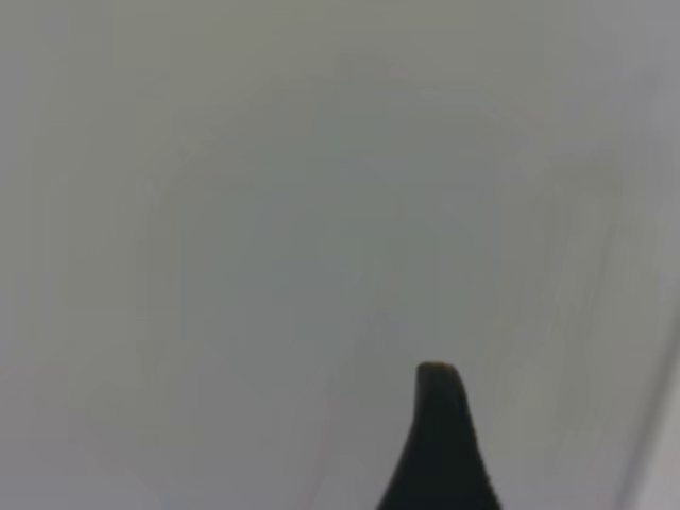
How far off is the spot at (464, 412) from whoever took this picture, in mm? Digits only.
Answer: 108
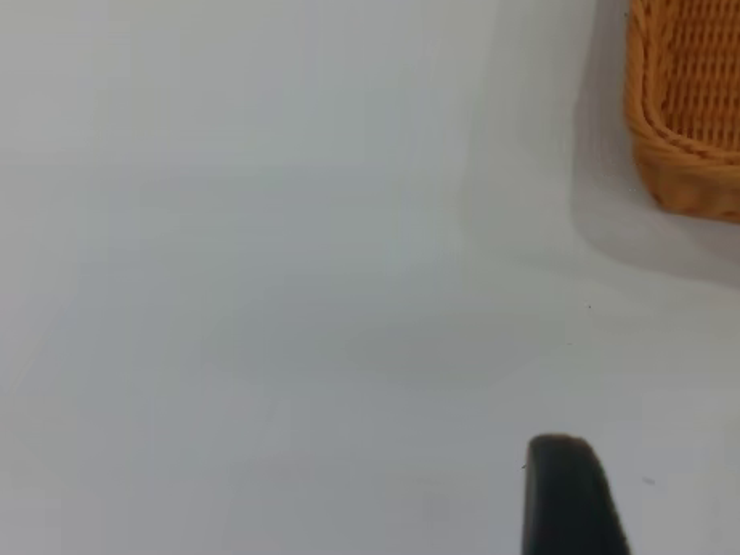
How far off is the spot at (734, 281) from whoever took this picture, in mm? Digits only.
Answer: 527
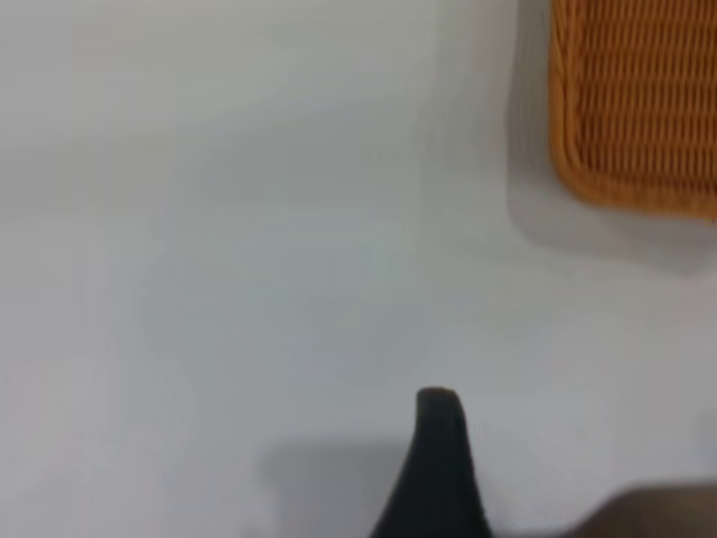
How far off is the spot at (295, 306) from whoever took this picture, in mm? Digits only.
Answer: 478
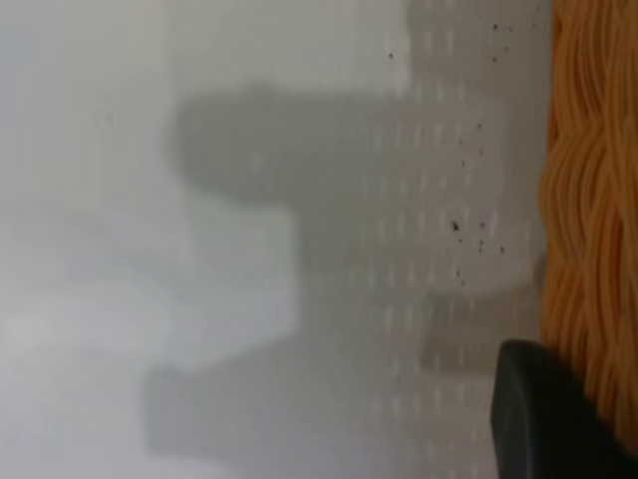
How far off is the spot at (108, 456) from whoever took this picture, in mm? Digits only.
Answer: 169
